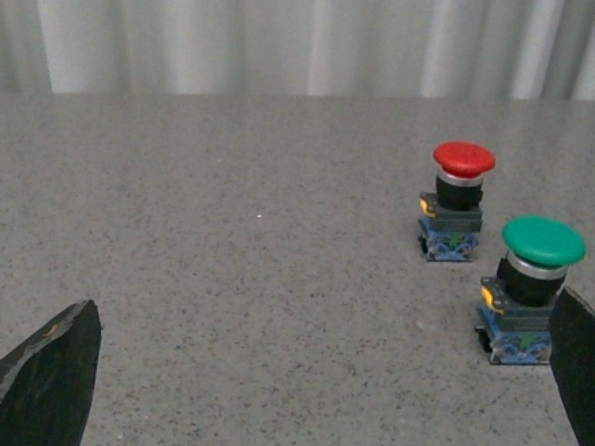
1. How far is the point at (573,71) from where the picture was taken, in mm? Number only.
690
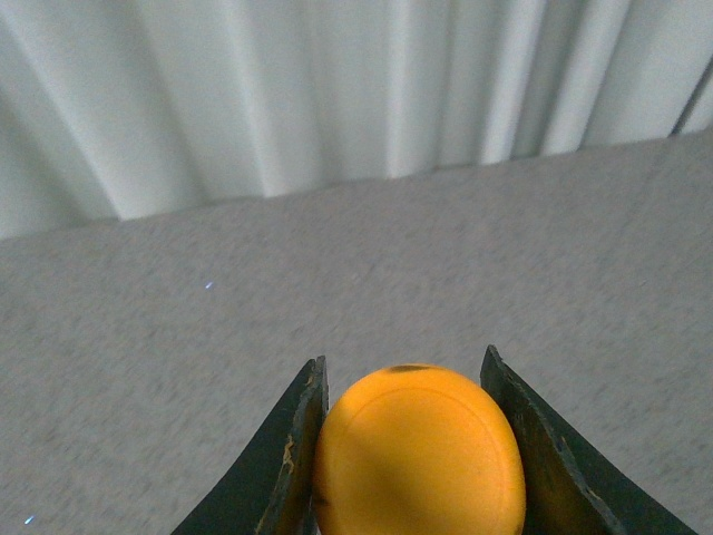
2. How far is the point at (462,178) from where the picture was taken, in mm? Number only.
495
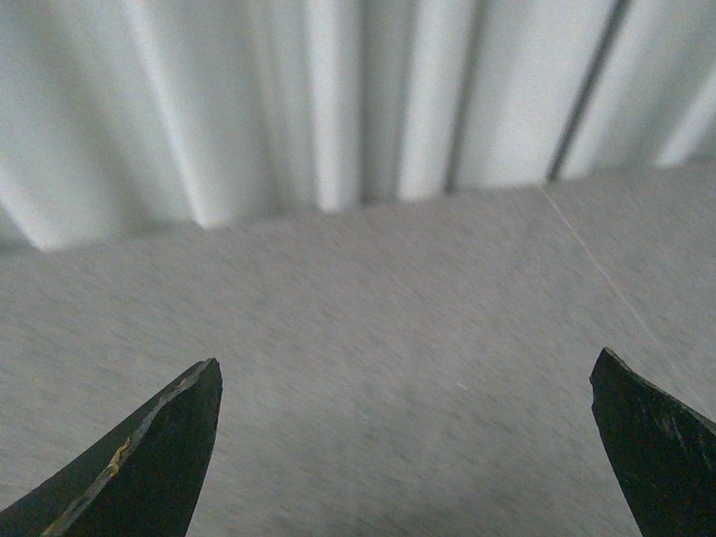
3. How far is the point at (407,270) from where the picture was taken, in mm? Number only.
382
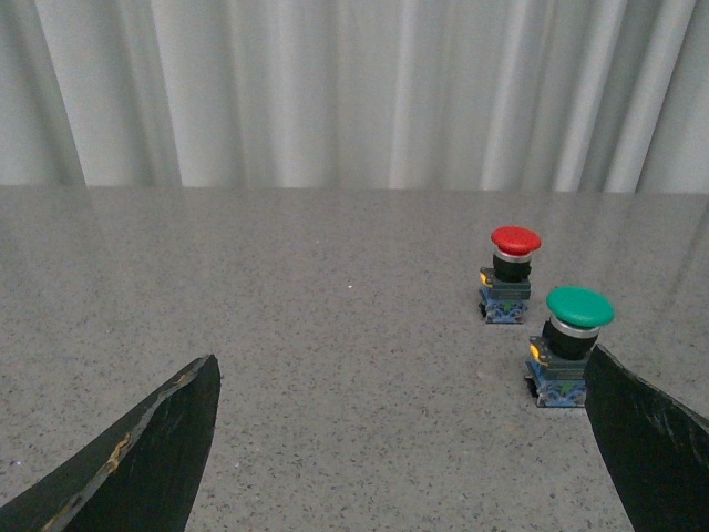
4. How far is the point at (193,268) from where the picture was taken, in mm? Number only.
453
